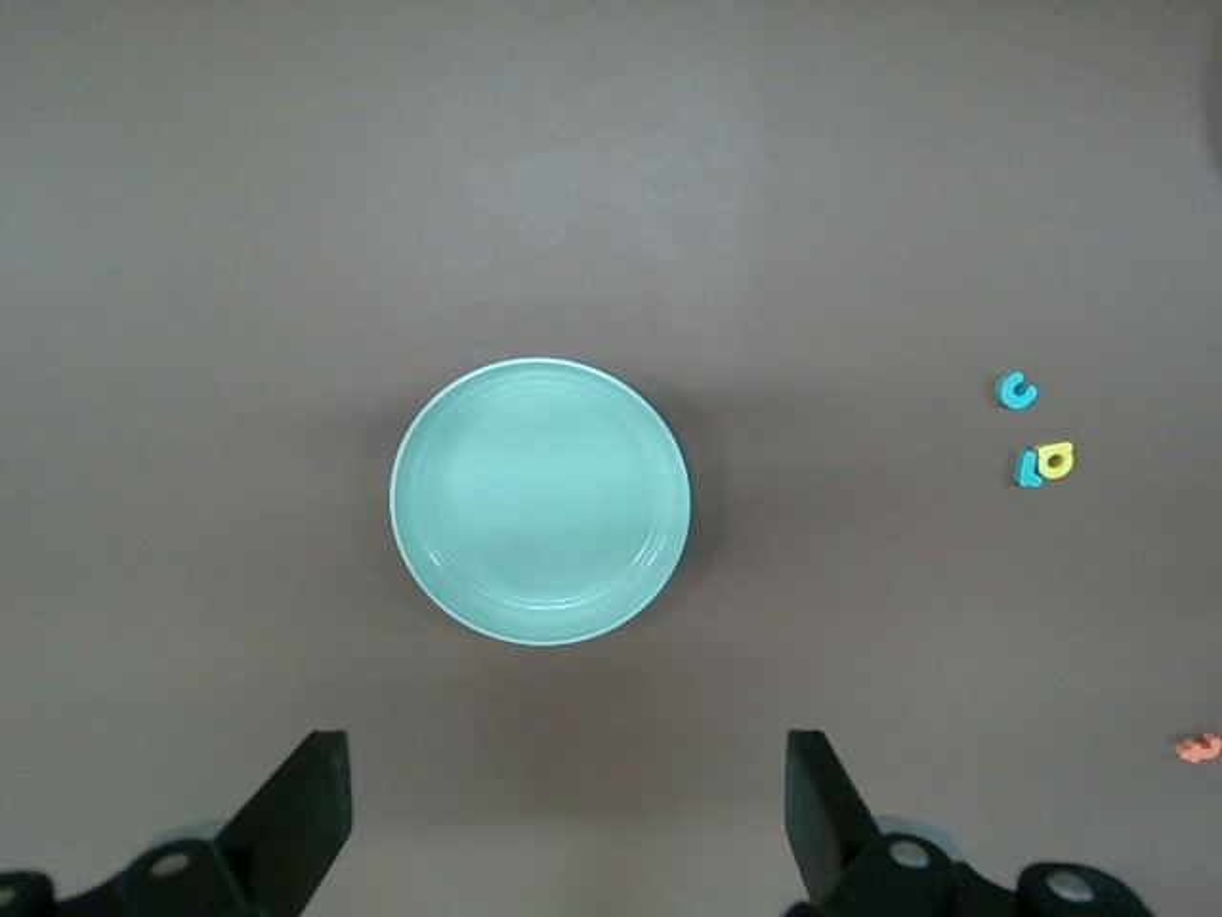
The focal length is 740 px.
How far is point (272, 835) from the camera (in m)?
0.116
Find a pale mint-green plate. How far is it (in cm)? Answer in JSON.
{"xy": [541, 495], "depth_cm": 50.9}
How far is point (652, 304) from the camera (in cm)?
48.5
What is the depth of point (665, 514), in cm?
50.5
